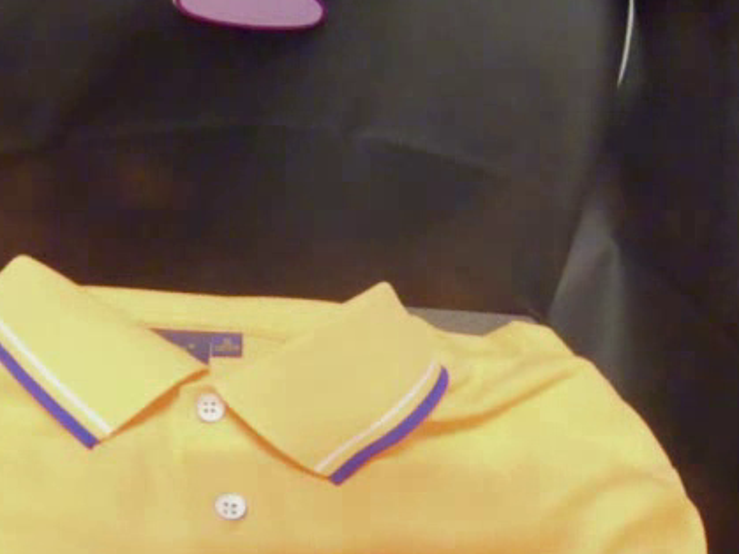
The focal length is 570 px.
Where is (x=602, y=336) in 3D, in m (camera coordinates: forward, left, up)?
(0.571, -0.255, -0.058)

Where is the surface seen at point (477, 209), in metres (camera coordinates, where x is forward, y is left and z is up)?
(0.614, -0.121, 0.087)

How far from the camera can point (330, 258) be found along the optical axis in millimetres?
644

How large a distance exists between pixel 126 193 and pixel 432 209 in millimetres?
324

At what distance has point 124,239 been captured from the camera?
57.3 centimetres

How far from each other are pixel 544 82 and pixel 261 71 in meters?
0.286

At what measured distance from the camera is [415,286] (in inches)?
26.09

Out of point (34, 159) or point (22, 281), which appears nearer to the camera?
point (22, 281)

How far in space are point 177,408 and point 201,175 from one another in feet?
1.464

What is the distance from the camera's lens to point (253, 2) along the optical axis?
0.477 meters

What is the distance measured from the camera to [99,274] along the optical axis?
58.2 centimetres

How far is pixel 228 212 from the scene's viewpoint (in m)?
0.593

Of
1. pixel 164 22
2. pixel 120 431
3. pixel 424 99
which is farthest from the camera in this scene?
pixel 424 99

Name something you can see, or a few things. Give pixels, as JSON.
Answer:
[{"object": "folded yellow polo shirt", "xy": [173, 526]}]

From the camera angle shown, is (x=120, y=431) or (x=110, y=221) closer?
(x=120, y=431)

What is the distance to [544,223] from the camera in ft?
2.025

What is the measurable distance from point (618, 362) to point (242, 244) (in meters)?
0.429

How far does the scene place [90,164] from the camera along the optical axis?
1.701ft
